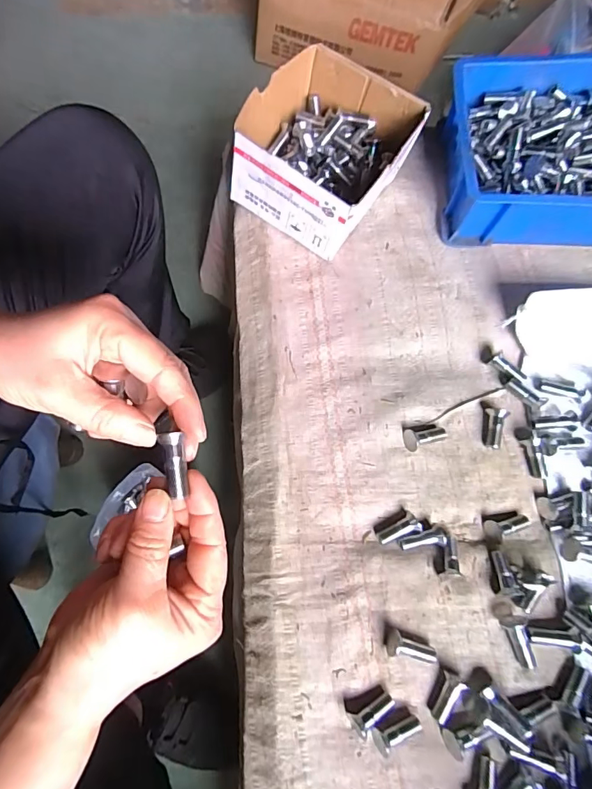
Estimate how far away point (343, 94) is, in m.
0.41
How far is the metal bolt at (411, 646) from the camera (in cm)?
35.0
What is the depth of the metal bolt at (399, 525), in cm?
38.2
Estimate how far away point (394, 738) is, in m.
0.33
